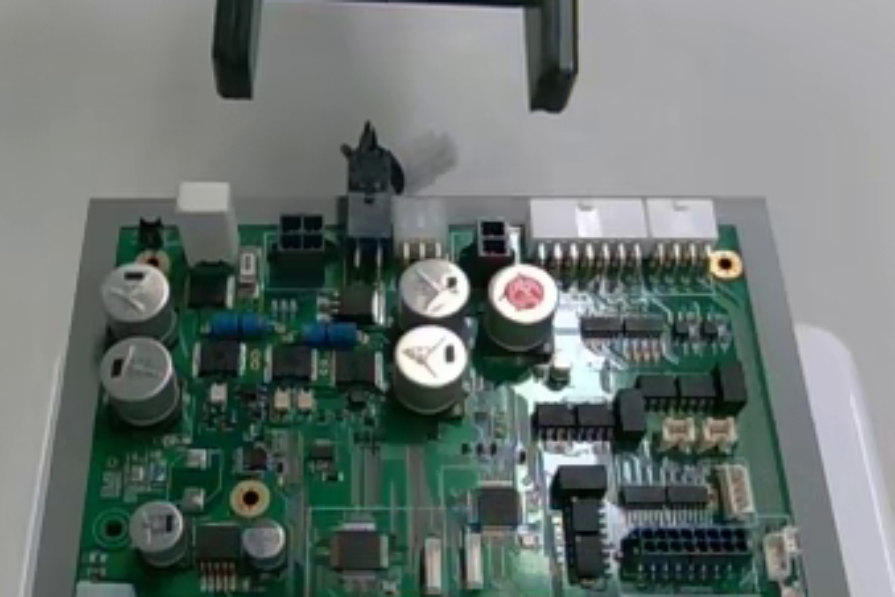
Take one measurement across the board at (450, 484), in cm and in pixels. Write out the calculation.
True span ≈ 17.1 cm
Endpoints: (88, 477), (787, 492)
Span in the image = √((787 − 88)² + (492 − 477)²) = 699 px
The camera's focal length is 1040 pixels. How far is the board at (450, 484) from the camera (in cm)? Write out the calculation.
Distance = focal length × true span ÷ span in the image = 1040 × 17.1 ÷ 699 = 25.4 cm
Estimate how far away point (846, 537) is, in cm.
29.1
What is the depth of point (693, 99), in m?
0.52
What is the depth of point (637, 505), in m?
0.25
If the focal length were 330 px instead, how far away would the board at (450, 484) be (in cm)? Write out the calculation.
Distance = focal length × true span ÷ span in the image = 330 × 17.1 ÷ 699 = 8.1 cm
